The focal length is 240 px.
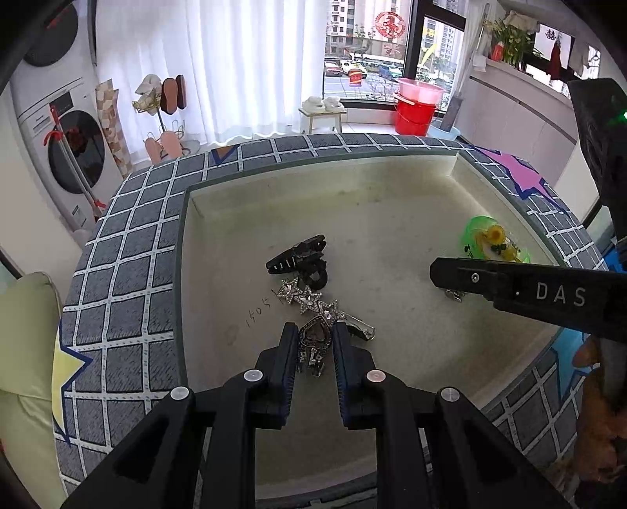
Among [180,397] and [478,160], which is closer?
[180,397]

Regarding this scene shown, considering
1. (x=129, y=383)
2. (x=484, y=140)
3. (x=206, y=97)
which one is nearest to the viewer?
(x=129, y=383)

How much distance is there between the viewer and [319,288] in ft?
0.492

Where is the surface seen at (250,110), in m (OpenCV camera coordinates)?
(-0.447, -1.083, 1.363)

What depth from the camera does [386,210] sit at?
19.8 centimetres

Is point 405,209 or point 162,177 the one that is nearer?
point 405,209

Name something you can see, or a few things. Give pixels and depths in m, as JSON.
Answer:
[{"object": "dark heart", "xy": [314, 335], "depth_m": 0.129}, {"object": "star clip", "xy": [310, 300], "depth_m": 0.141}]

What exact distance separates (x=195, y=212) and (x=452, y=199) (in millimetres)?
245

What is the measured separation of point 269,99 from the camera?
4.361ft

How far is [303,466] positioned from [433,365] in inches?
3.58

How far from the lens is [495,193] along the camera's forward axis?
7.65 inches

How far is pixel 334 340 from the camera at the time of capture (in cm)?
10.6

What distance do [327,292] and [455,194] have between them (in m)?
0.189

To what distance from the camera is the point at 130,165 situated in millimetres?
1246

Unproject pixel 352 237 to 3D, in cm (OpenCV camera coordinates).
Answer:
(2.7, -2.2, 17.8)

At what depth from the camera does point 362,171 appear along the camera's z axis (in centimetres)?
20.8

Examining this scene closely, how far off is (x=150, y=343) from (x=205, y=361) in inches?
2.12

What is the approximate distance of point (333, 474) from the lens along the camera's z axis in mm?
88
